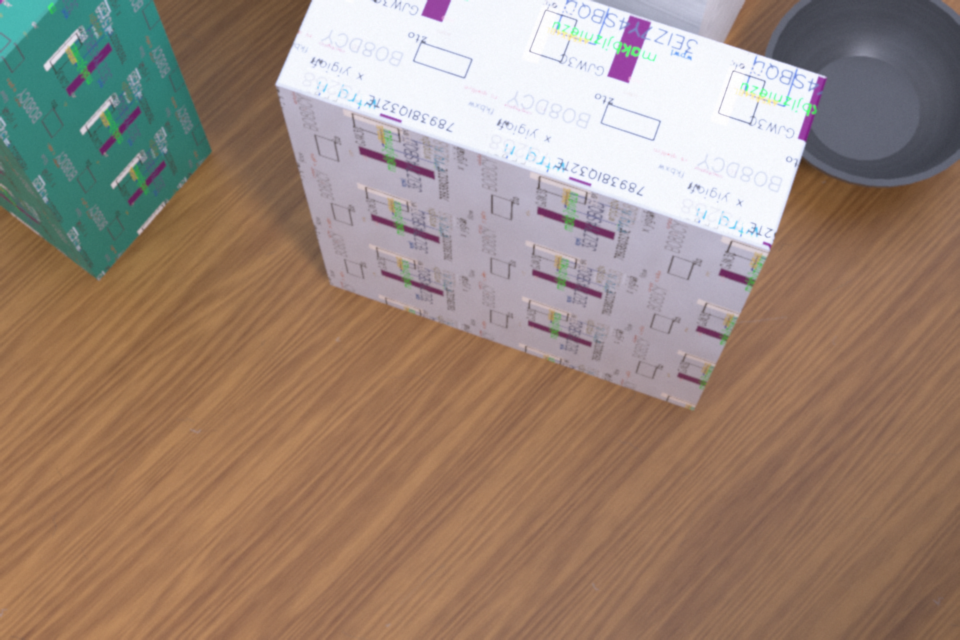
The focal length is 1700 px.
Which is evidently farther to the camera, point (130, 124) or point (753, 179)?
point (130, 124)

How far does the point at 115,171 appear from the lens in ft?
2.17

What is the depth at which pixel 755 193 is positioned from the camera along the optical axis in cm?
51.5

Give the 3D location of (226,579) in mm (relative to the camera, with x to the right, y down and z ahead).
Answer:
(-101, 104, 679)

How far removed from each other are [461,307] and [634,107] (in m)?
0.17

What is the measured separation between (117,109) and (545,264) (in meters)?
0.17

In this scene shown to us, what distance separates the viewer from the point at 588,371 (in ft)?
2.29

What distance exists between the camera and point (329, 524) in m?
0.69

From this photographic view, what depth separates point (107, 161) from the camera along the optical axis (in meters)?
0.65

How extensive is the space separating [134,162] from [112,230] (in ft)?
0.12

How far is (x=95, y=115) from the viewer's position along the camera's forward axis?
0.62m

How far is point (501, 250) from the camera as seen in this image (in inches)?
23.51

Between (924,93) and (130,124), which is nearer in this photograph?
(130,124)

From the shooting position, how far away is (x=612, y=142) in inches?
20.49

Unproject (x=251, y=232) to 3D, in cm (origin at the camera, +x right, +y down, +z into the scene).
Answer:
(-9.7, -3.7, 72.3)

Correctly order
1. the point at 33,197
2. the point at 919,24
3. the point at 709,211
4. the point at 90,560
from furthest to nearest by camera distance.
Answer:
the point at 919,24 > the point at 90,560 > the point at 33,197 > the point at 709,211

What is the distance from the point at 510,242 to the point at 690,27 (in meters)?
0.11
